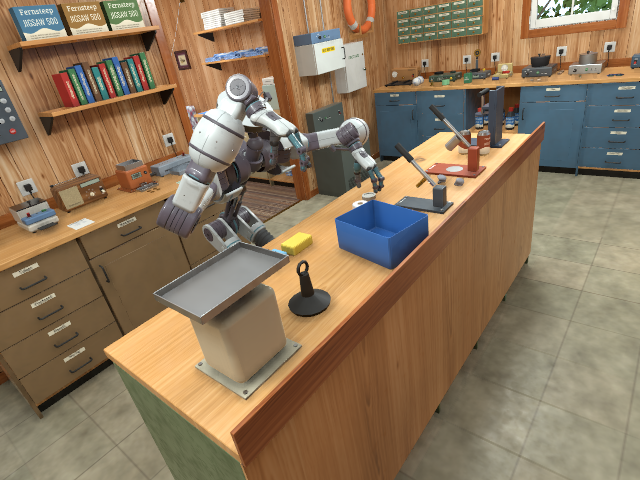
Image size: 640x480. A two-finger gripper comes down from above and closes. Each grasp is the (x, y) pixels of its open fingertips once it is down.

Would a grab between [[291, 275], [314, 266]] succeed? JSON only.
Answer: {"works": true}

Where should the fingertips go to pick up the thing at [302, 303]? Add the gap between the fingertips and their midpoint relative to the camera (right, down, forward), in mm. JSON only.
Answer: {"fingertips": [[289, 275], [312, 271]], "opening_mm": 66, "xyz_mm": [-53, 94, 1145]}

